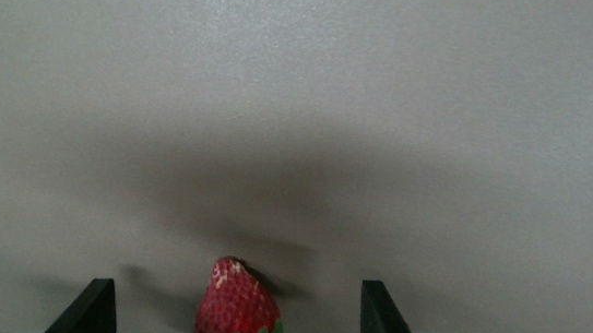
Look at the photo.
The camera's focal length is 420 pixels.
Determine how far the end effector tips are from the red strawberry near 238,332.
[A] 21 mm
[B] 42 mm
[A] 21 mm
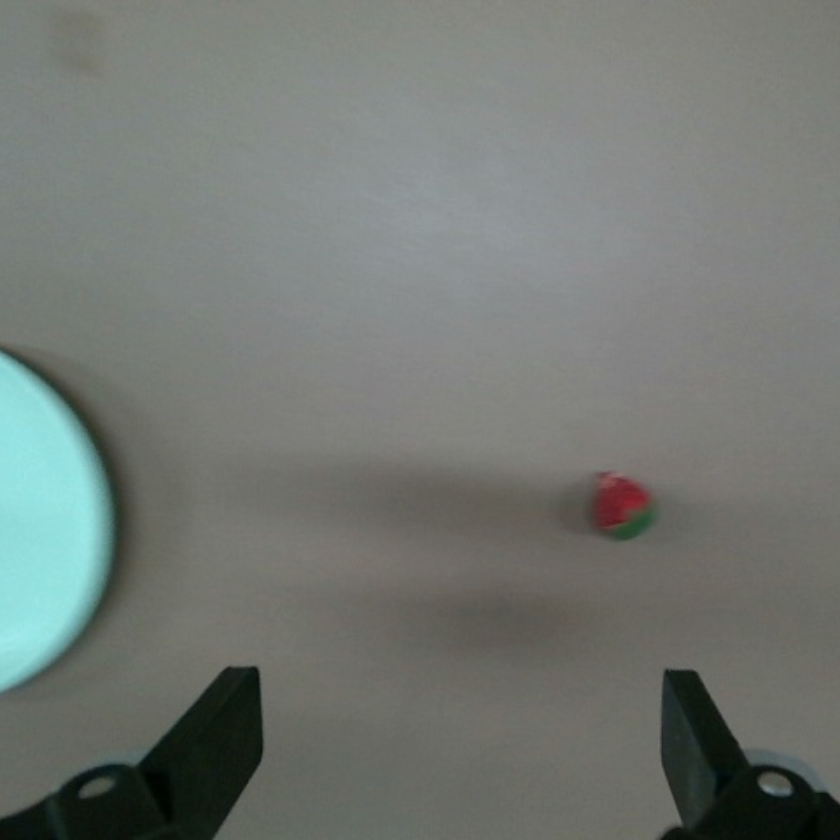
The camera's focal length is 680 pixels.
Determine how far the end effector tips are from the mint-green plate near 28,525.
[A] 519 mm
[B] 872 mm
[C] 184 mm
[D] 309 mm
[D] 309 mm
